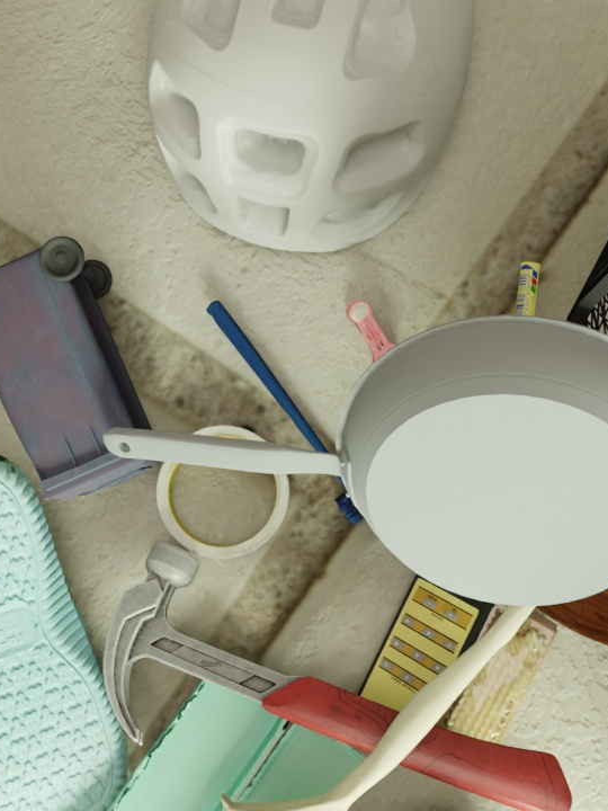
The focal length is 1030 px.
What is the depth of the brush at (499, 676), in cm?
70.5
